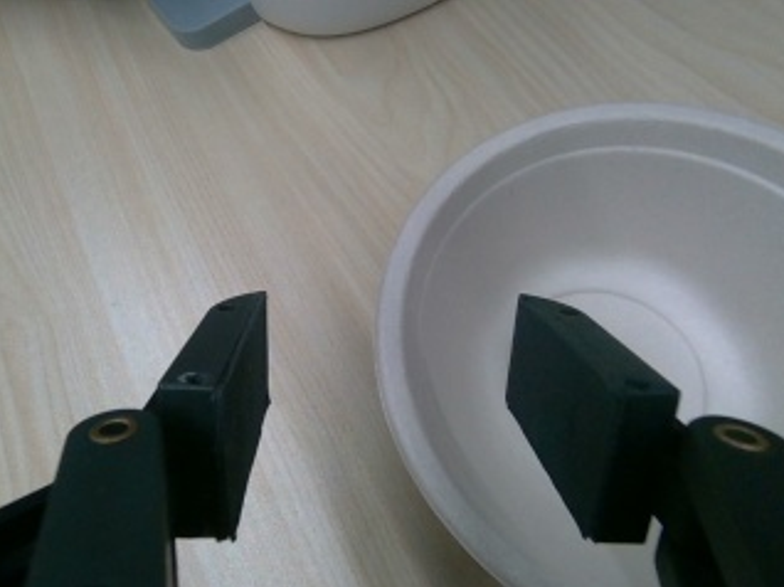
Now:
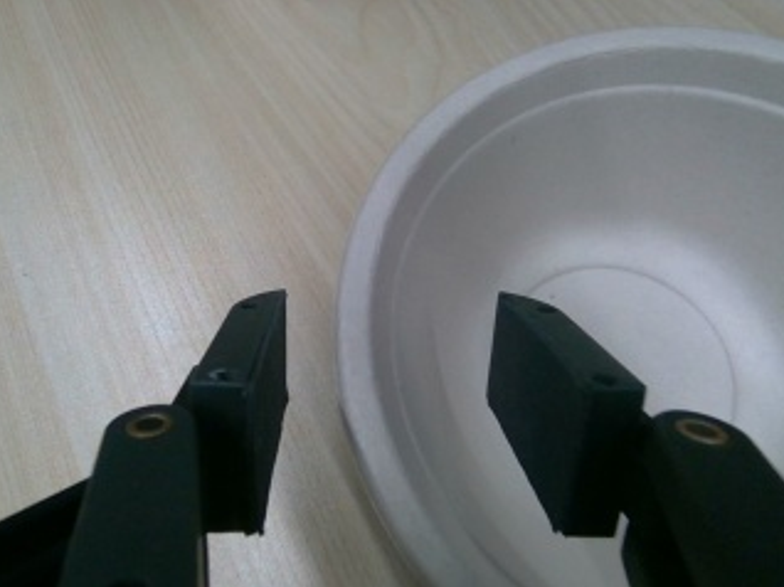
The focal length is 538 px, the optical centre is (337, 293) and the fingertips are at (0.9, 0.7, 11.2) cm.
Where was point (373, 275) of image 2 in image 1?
[404, 297]
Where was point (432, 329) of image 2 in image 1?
[451, 342]
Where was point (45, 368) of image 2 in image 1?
[134, 382]
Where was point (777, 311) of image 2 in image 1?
[737, 326]
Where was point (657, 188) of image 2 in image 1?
[633, 227]
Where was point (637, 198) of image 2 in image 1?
[617, 234]
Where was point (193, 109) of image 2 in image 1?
[248, 168]
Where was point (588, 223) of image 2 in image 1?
[578, 254]
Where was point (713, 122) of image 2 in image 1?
[673, 174]
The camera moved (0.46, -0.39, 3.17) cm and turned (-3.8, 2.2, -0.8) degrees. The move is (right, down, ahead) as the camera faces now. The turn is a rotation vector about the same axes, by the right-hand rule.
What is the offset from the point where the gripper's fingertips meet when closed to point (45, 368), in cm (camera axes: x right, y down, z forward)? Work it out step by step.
In image 1: (134, 382)
Lens distortion: small
With the camera's turn undone = (134, 382) rotated by (3.8, -2.2, 0.8) degrees = (111, 344)
Shift in x = 111 - 45 = 66 px
Pixels from centre = 111 - 337 = -226 px
Depth = (focal length * move right - pixels from centre * move ahead) / shift = (538 * 0.46 - (-226) * 3.17) / 66 = (247.48 - (-716.42)) / 66 = 963.9 / 66 = 14.6 cm
Right of the camera = (x - centre x) * depth / focal length = (45 - 337) * 14.6 / 538 = -7.9 cm
Down from the camera = (y - centre y) * depth / focal length = (368 - 293) * 14.6 / 538 = 2.0 cm
Offset = (right, down, depth) - fingertips = (-7.9, 2.0, 14.6) - (0.9, 0.7, 11.2) = (-8.8, 1.3, 3.4) cm
Between the fingers? no
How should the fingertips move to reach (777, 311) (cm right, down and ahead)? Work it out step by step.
In image 1: (737, 326)
Lens distortion: small
With the camera's turn undone = (737, 326) rotated by (3.8, -2.2, 0.8) degrees = (705, 295)
Shift in x = 705 - 777 = -72 px
Pixels from centre = 705 - 337 = 368 px
Depth = (focal length * move right - pixels from centre * move ahead) / shift = (538 * 0.46 - 368 * 3.17) / (-72) = (247.48 - 1166.56) / (-72) = -919.08 / (-72) = 12.8 cm
Right of the camera = (x - centre x) * depth / focal length = (777 - 337) * 12.8 / 538 = 10.5 cm
Down from the camera = (y - centre y) * depth / focal length = (311 - 293) * 12.8 / 538 = 0.4 cm
Offset = (right, down, depth) - fingertips = (10.5, 0.4, 12.8) - (0.9, 0.7, 11.2) = (9.6, -0.3, 1.6) cm
Between the fingers? no
